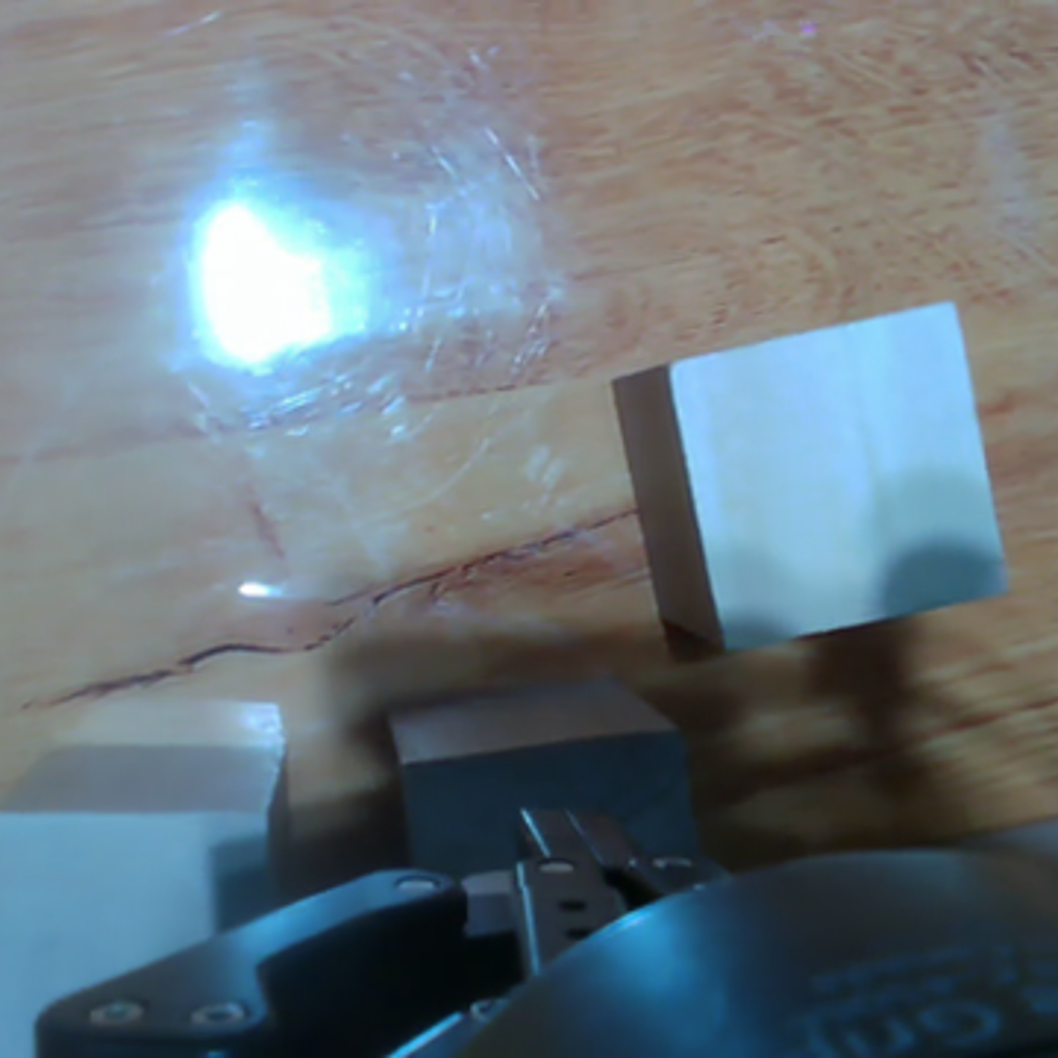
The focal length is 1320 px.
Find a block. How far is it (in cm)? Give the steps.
Position in the image: (806, 451)
Edges: (782, 340), (843, 625)
Apparent size = sqrt((843 - 782)^2 + (625 - 340)^2) = 291 px
Actual size: about 5.9 cm
Depth = focal length * actual size / apparent size = 1320 * 5.9 / 291 = 26.8 cm
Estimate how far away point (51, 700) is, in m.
0.33
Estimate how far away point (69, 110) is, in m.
0.32
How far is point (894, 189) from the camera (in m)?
0.32
